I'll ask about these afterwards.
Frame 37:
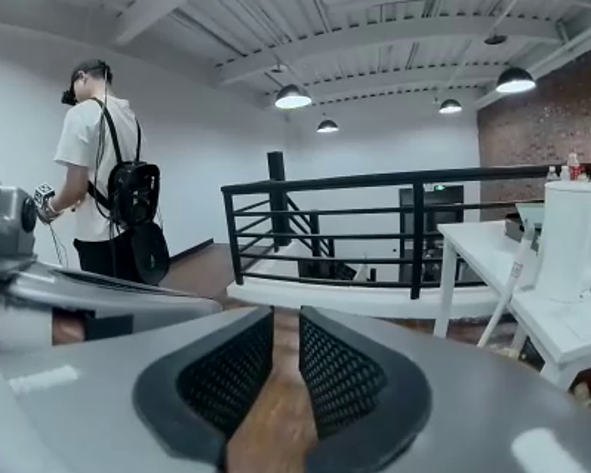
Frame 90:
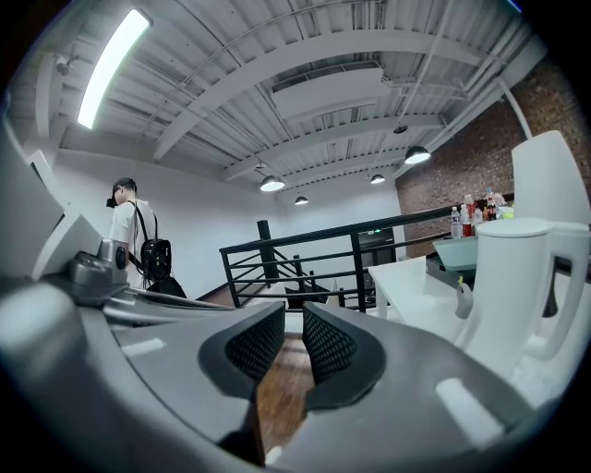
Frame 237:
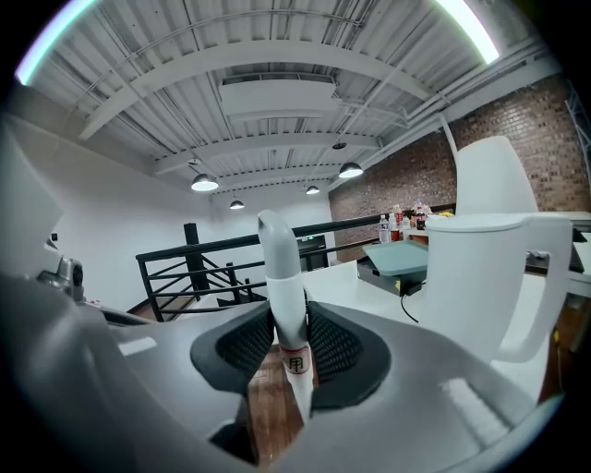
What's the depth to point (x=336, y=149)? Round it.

~259 cm

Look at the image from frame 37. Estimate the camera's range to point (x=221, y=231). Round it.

~369 cm

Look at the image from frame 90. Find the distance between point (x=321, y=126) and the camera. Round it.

~246 cm

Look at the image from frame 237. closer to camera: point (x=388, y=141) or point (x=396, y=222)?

point (x=396, y=222)

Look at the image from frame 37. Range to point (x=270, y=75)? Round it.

~358 cm

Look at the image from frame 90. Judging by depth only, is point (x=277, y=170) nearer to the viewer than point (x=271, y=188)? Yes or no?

no

